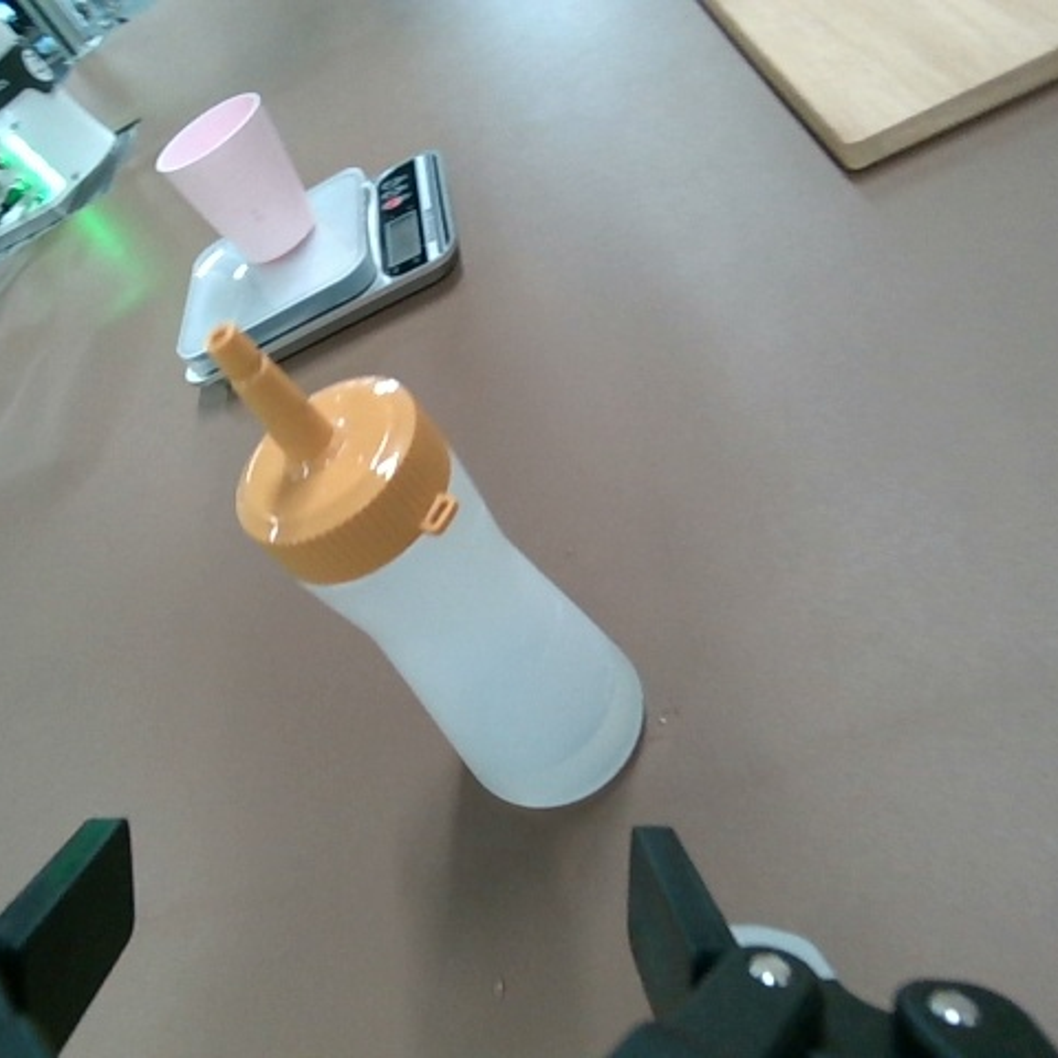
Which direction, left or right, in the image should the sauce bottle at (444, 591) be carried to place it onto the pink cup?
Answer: left
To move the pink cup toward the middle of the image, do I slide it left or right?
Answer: right
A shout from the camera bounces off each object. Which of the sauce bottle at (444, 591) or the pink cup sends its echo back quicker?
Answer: the sauce bottle
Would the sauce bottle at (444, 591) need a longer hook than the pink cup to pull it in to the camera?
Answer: no
